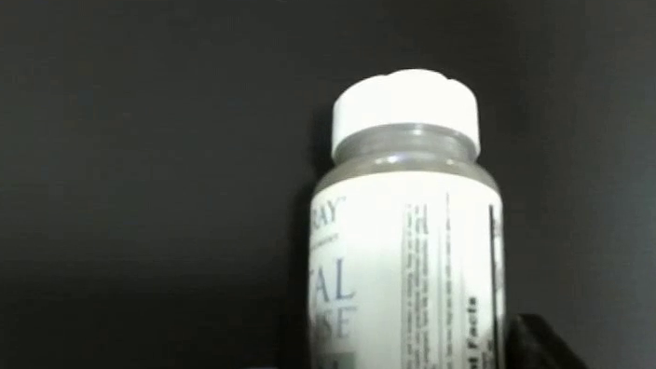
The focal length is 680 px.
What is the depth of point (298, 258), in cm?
20.0
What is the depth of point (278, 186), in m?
0.204
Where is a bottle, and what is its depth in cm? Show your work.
Pixel: (404, 238)
Opposite edges: (308, 292), (503, 285)
Size in pixels = √((503 - 308)² + (292 - 285)²) = 195 px
Actual size ≈ 4.7 cm
Depth = focal length × actual size / size in pixels = 680 × 4.7 / 195 = 16.4 cm
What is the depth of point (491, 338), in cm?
16.0
